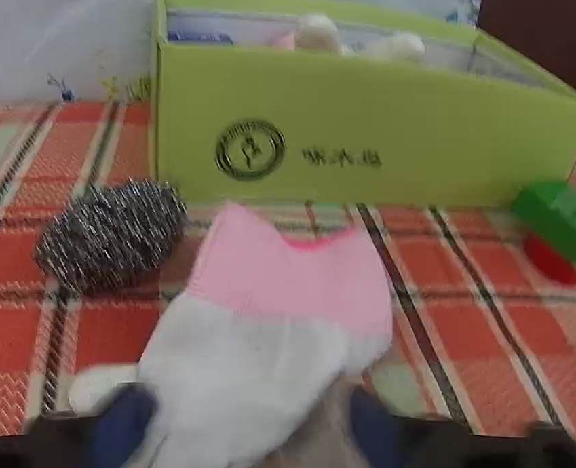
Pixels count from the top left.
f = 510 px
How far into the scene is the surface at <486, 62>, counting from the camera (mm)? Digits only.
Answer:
397
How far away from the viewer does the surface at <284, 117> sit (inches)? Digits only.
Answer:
9.7
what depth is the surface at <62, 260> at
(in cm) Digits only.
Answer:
17.1
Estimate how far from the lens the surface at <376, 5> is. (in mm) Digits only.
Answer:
384
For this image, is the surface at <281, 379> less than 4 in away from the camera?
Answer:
no
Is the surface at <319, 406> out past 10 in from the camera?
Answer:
no
